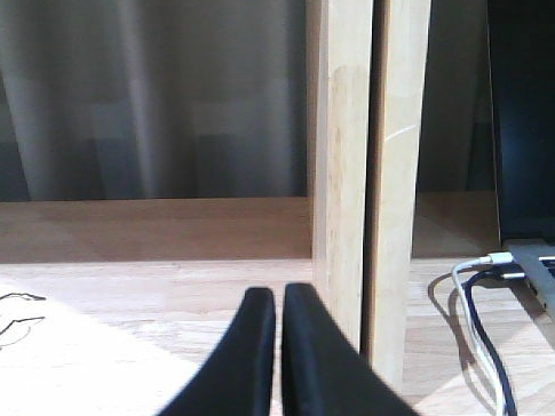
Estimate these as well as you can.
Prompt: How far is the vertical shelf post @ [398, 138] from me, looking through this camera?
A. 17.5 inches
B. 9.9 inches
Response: B.

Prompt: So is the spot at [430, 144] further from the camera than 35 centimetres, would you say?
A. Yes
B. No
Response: A.

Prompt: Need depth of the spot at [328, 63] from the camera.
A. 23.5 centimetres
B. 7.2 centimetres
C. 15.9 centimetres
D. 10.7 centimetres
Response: A.

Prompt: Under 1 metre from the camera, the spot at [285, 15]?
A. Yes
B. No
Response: A.

